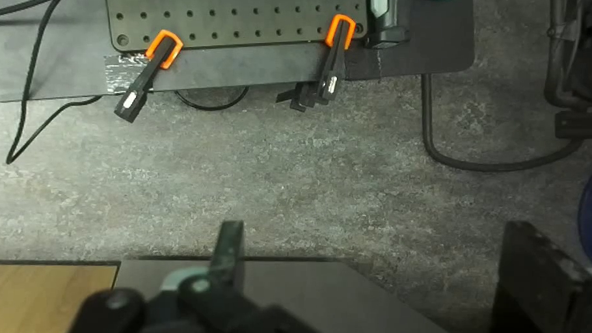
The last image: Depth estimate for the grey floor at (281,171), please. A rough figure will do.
about 139 cm

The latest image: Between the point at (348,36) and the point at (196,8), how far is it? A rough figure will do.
about 18 cm

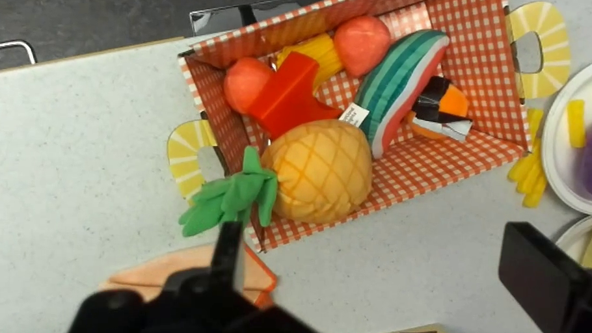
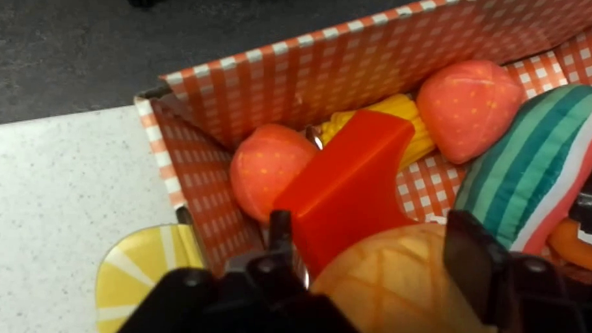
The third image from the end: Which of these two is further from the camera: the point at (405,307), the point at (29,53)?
the point at (405,307)

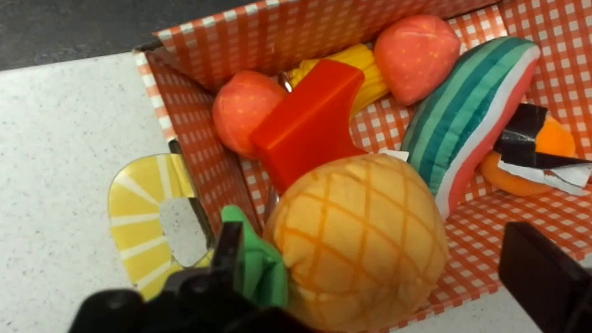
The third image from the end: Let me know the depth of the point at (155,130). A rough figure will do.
about 46 cm

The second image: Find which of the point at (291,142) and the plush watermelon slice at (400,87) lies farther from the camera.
the plush watermelon slice at (400,87)

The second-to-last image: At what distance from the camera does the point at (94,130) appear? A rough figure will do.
about 27 cm

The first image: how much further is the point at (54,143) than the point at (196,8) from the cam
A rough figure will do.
about 67 cm

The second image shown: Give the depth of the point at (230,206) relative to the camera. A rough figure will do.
about 34 cm

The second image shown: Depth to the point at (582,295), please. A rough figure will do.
about 12 cm

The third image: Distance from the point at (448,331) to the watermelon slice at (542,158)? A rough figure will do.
about 13 cm

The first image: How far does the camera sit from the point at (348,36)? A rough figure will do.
about 59 cm

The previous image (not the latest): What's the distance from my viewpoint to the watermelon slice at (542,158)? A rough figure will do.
about 25 cm

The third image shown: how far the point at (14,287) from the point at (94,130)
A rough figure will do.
about 10 cm

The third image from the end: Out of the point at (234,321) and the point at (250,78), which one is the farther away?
the point at (250,78)

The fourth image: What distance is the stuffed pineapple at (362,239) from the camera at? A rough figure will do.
about 21 cm

